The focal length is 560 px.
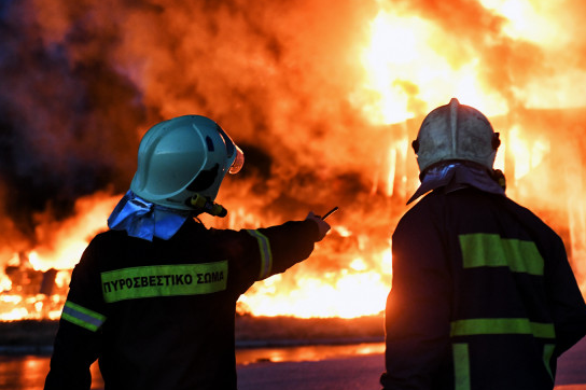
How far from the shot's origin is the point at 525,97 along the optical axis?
1643 cm

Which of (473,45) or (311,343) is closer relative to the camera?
(311,343)

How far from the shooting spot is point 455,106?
2349 millimetres

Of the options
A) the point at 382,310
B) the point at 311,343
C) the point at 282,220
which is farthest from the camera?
the point at 282,220

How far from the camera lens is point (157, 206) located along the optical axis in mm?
2458

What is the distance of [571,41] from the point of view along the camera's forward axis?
1622 cm

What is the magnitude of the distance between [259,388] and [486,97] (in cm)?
1269

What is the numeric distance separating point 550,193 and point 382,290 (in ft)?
18.6

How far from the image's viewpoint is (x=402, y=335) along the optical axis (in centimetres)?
190

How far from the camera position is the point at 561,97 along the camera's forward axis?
648 inches

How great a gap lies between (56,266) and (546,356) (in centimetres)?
2297

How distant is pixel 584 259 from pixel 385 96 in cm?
787

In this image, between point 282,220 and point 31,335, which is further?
point 282,220

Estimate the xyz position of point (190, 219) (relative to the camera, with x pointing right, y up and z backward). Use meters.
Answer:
(-0.46, -0.11, -2.49)

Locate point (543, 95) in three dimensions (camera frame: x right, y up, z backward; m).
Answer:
(7.38, 2.93, -16.52)

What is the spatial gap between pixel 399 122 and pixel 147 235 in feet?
56.5

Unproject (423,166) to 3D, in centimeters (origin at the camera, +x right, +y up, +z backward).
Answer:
(55, 12, -235)

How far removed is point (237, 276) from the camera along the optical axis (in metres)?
2.40

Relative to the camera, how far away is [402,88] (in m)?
18.3

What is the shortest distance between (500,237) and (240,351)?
10606mm

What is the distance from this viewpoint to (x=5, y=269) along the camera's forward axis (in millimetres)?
19830

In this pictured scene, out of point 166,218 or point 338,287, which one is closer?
point 166,218

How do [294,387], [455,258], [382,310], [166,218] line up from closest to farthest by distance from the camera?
1. [455,258]
2. [166,218]
3. [294,387]
4. [382,310]
